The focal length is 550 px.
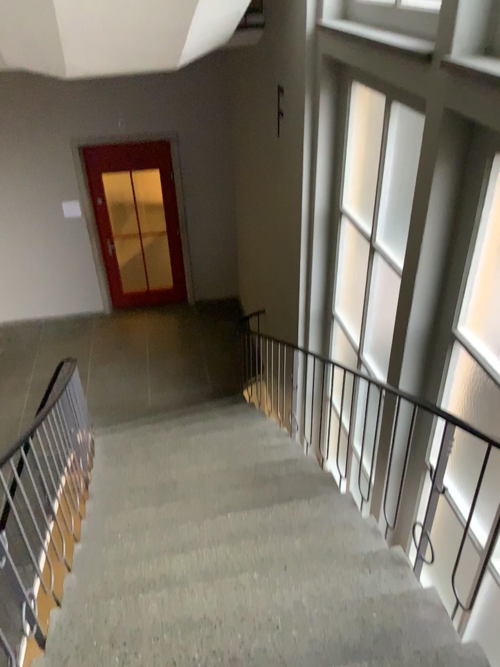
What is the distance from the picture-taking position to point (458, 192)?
7.86 feet

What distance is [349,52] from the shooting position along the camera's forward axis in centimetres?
331

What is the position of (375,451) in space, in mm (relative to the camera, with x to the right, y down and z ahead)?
(671, 662, 2943)

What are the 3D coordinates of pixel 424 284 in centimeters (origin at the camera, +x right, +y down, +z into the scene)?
(83, -20, 261)

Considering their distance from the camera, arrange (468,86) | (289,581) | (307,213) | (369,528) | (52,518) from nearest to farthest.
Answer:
(468,86)
(289,581)
(52,518)
(369,528)
(307,213)

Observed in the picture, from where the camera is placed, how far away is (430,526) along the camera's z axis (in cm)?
239

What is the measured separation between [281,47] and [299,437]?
2.85 meters

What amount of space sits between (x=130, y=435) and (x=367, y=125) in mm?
3047

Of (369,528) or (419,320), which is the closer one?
(419,320)

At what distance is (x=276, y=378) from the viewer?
4797 mm

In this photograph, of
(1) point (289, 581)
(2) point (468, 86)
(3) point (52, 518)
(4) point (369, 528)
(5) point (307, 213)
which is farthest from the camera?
(5) point (307, 213)

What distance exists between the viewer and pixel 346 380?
3252 mm

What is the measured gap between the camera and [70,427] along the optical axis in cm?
344

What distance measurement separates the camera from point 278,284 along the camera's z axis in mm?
4891

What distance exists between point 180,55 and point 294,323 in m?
2.28

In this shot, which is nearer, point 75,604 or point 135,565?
point 75,604

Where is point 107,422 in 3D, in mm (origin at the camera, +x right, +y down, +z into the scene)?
(-1252, 844, 4871)

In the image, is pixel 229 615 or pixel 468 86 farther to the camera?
pixel 229 615

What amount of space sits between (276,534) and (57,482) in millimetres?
1175

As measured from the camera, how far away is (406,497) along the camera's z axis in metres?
2.86

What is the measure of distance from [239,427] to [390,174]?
2581 millimetres

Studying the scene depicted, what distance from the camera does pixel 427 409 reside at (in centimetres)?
263

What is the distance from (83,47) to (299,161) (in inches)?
64.7
